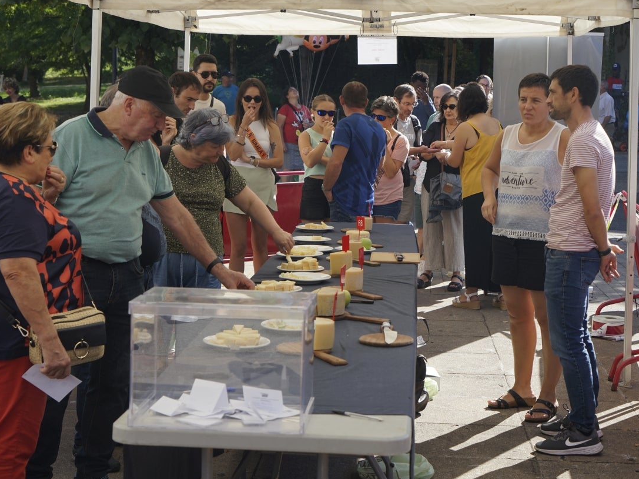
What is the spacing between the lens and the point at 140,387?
97.7 inches

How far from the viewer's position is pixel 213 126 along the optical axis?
4420 millimetres

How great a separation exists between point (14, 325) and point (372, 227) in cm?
400

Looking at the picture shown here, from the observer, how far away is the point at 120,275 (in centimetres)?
373

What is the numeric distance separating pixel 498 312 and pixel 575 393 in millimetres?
3278

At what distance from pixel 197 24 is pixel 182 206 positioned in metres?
4.40

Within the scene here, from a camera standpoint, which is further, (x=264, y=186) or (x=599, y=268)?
(x=264, y=186)

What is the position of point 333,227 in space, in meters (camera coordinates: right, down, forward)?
(0.10, -0.09, 6.42)

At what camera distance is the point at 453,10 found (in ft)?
18.2

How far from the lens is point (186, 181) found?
4764mm

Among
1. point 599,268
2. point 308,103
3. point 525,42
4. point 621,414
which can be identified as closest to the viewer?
point 599,268

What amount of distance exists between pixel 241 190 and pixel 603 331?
343cm

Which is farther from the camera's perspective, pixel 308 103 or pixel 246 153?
pixel 308 103

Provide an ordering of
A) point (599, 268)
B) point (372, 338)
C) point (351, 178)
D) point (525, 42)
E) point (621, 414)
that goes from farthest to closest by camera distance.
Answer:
point (525, 42)
point (351, 178)
point (621, 414)
point (599, 268)
point (372, 338)

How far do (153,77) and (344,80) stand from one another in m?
18.7

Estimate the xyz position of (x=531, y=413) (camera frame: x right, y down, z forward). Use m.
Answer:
(1.21, 0.99, 4.92)

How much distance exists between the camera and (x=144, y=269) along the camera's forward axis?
4128 millimetres

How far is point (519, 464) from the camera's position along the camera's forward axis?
4.34m

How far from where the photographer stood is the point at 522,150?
15.6 ft

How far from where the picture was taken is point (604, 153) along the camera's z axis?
4.17 metres

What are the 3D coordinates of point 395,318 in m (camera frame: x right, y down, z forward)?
(0.33, 0.34, 3.72)

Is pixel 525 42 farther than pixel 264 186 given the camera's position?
Yes

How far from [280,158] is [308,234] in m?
1.19
